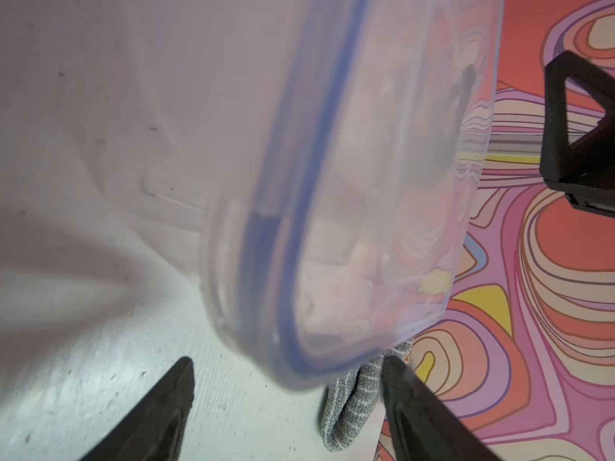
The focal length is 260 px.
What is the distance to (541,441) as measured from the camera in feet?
1.707

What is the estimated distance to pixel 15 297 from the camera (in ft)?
0.226

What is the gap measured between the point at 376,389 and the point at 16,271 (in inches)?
12.31

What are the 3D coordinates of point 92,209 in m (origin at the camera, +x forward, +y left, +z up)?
(0.080, 0.071, 0.007)

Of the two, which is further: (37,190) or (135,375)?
(135,375)

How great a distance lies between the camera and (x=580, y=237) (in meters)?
0.542

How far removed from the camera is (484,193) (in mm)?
637

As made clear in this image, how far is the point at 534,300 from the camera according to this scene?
1.835 feet

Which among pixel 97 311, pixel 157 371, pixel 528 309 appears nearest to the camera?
pixel 97 311

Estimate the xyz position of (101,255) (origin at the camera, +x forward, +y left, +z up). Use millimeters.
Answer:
(85, 73, -8)

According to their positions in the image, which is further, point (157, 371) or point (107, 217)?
point (157, 371)

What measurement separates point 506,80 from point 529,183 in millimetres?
245

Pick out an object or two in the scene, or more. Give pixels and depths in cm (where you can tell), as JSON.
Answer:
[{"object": "cloth", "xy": [350, 402], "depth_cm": 28.2}, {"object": "large box", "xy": [336, 239]}]

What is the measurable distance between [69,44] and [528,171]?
769 mm

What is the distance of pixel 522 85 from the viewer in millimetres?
463

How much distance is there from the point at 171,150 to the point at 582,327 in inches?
28.69

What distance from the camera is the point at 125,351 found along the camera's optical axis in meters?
0.099

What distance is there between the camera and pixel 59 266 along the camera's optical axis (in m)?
0.076
